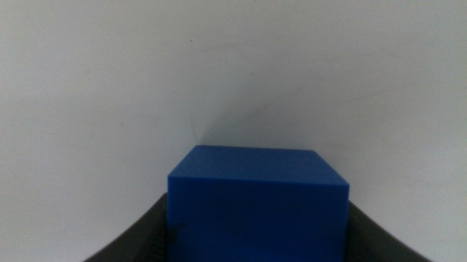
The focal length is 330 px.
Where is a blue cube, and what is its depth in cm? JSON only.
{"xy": [255, 204], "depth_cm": 9.4}
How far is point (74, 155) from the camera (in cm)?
14.8
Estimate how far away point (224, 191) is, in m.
0.094
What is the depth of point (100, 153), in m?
0.148
